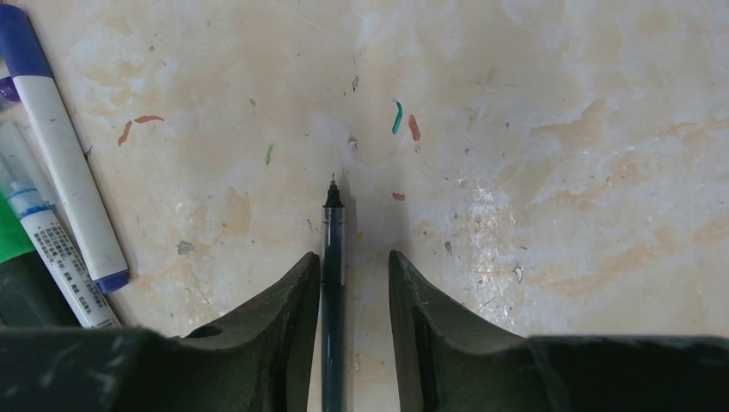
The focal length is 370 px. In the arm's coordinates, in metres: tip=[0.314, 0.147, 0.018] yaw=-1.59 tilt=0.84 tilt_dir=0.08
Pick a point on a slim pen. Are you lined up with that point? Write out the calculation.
Slim pen: at (333, 259)
Where the gripper would land if lowered vertically: (356, 258)
Offset right in the image ~ -0.009 m
Offset up in the image ~ 0.000 m
Image right, in the arm's axes = (cos(yaw), sin(yaw)) = (cos(-1.59), sin(-1.59)) = (-0.019, -1.000)
Image up, in the arm's axes = (-sin(yaw), cos(yaw)) = (1.000, -0.019)
Move = offset right * image right + offset up * image up = -0.009 * (-0.019, -1.000) + 0.000 * (1.000, -0.019) = (0.000, 0.009) m
New position = tip + move = (0.314, 0.147) + (0.000, 0.009) = (0.314, 0.156) m
Length of the move = sqrt(0.000**2 + 0.009**2) = 0.009 m
Lined up (within 0.02 m)? 0.009 < 0.02, so yes
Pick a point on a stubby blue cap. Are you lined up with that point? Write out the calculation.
Stubby blue cap: at (113, 282)
Where the gripper would land if lowered vertically: (356, 258)
Offset right in the image ~ -0.102 m
Offset up in the image ~ -0.012 m
Image right, in the arm's axes = (cos(yaw), sin(yaw)) = (cos(-1.59), sin(-1.59)) = (-0.019, -1.000)
Image up, in the arm's axes = (-sin(yaw), cos(yaw)) = (1.000, -0.019)
Move = offset right * image right + offset up * image up = -0.102 * (-0.019, -1.000) + (-0.012) * (1.000, -0.019) = (-0.010, 0.102) m
New position = tip + move = (0.314, 0.147) + (-0.010, 0.102) = (0.304, 0.249) m
Length of the move = sqrt((-0.010)**2 + 0.102**2) = 0.102 m
Lined up (within 0.02 m)? 0.102 >= 0.02, so no
